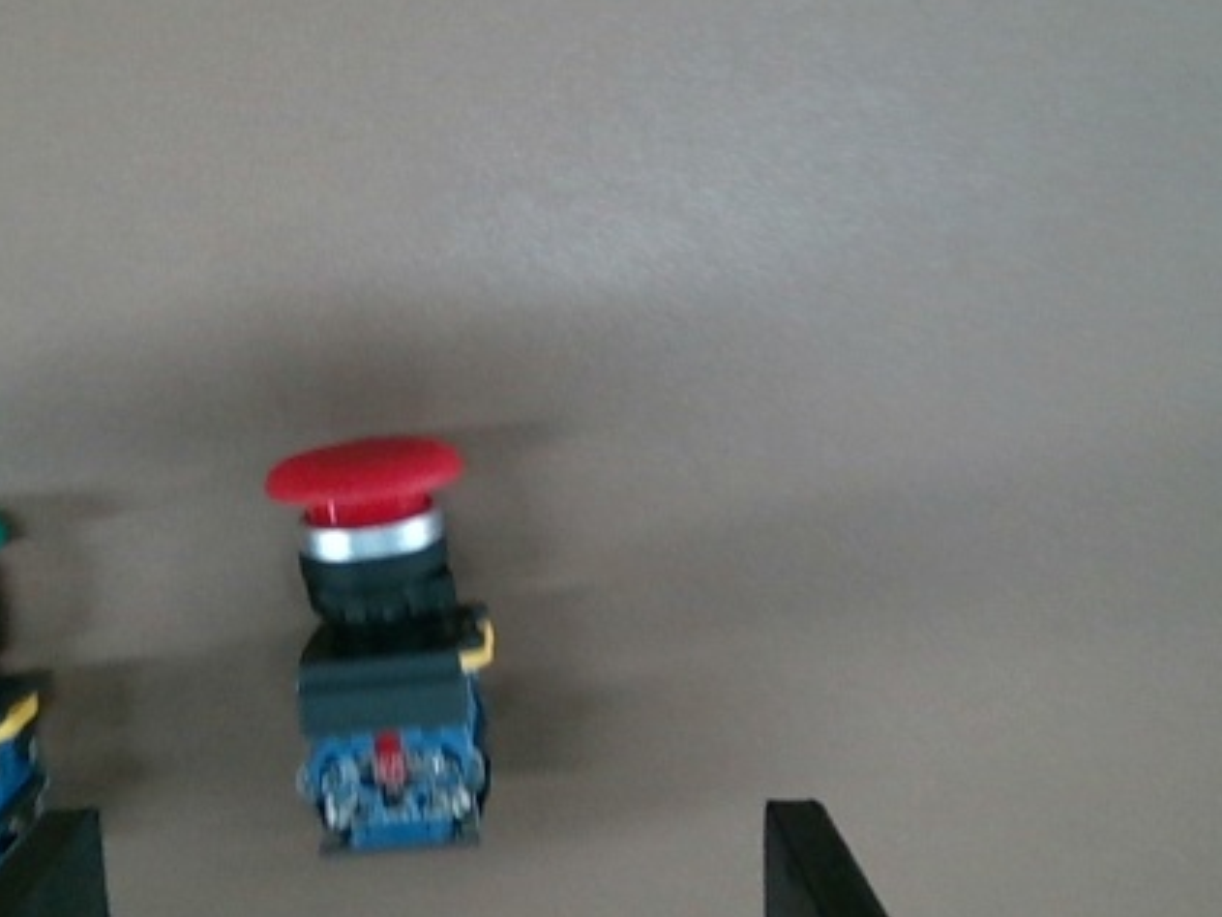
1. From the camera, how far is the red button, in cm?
21.8
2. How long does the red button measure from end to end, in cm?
3.6
